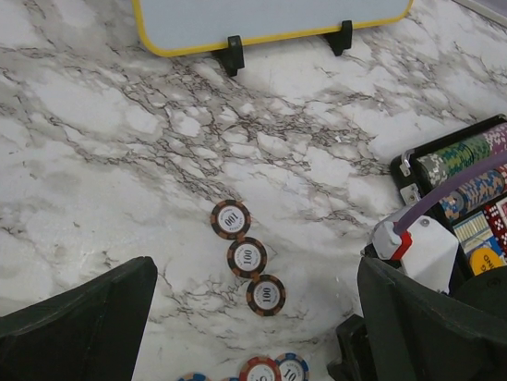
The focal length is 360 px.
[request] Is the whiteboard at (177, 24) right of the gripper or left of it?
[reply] left
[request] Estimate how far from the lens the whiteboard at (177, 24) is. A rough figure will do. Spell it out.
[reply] thirty-three centimetres
